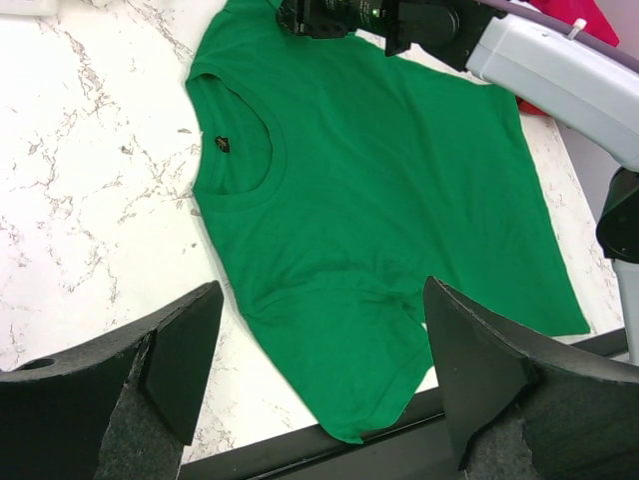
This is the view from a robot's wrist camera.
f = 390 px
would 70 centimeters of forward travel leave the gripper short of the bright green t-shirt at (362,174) no
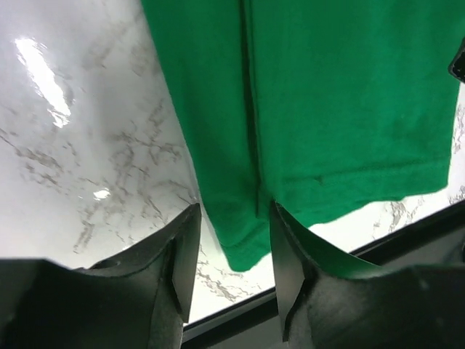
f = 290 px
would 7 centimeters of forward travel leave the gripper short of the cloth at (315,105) no
